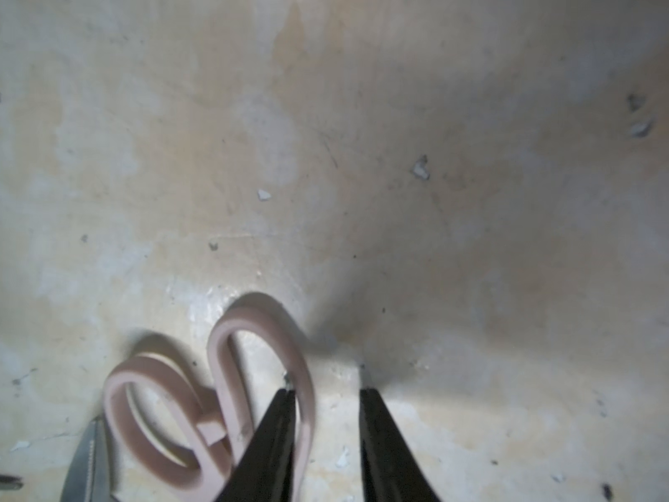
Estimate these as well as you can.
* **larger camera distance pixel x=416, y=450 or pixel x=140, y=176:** pixel x=416, y=450
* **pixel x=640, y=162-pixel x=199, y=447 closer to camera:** pixel x=640, y=162
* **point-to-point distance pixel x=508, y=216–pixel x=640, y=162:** 34 millimeters
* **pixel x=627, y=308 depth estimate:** 90 millimeters
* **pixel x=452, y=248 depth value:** 87 millimeters
